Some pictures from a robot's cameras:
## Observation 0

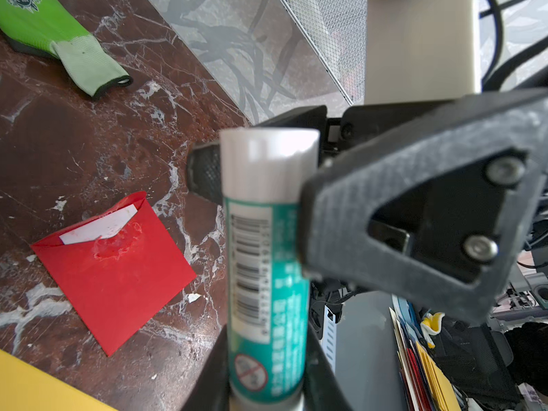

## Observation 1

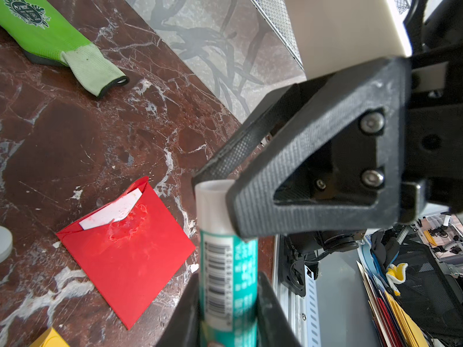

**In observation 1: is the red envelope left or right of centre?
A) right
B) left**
B

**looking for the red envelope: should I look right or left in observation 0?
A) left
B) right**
A

